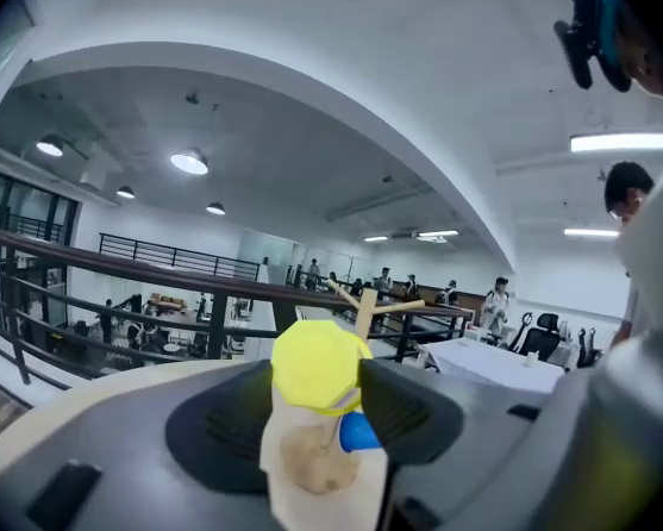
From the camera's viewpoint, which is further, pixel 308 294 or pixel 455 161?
pixel 455 161

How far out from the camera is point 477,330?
83.67 inches

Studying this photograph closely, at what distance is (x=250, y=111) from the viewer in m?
2.108

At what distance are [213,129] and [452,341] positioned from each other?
4.501m

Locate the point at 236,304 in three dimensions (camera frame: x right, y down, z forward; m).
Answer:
(-3.116, 1.263, 5.348)

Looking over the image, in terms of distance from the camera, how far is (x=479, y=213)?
6.187ft

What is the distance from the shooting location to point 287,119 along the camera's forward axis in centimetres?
233.1

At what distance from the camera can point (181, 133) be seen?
234.9 cm

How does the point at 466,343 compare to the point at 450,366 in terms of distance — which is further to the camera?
the point at 466,343

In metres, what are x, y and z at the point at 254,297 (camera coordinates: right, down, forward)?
(-0.343, 0.140, 0.747)

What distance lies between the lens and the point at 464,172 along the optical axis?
5.571 feet

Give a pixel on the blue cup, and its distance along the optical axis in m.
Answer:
[356, 432], 0.206 m

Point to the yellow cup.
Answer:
[321,366]

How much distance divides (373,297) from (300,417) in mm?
350

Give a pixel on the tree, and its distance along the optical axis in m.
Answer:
(367, 310), 0.246 m

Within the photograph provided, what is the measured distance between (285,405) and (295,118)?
10.757 ft

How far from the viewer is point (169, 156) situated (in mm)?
2928

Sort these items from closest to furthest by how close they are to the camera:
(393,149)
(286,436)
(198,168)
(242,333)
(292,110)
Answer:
(286,436) < (242,333) < (393,149) < (198,168) < (292,110)

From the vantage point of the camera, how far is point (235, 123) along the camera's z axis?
2324mm

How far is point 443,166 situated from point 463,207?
2.324ft
